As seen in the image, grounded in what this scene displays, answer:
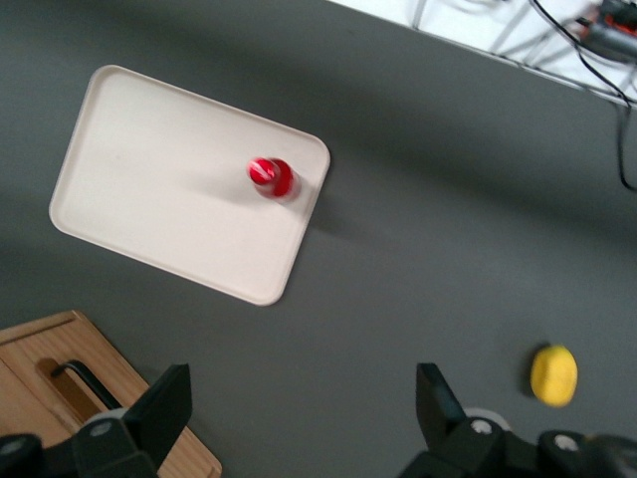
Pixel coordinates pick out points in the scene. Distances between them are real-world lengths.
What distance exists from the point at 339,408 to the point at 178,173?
43.7 centimetres

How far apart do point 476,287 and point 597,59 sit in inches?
14.85

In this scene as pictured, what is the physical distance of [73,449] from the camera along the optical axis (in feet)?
0.296

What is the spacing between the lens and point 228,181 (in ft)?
1.895

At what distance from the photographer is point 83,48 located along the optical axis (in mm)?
572

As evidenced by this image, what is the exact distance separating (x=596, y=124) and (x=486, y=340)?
36.4 centimetres

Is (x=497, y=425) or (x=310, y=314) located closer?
(x=497, y=425)

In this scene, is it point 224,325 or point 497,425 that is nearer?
point 497,425

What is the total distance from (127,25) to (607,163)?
2.463ft

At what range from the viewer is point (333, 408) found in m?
0.592

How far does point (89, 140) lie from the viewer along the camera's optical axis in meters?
0.578

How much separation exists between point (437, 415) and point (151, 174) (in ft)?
1.880

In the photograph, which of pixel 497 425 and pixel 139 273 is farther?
pixel 139 273

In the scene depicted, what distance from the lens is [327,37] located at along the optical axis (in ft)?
1.861

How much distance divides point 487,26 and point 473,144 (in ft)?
0.566

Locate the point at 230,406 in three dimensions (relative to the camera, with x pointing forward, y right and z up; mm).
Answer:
(594, -144, -260)

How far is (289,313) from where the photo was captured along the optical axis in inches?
23.09

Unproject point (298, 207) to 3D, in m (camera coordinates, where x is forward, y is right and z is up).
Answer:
(0.578, -0.037, 0.048)

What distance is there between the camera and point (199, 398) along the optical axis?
23.37 inches

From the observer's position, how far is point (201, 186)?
57.8 centimetres

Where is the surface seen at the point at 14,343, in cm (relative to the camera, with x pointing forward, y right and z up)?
(49.7, -40.4, -13.5)
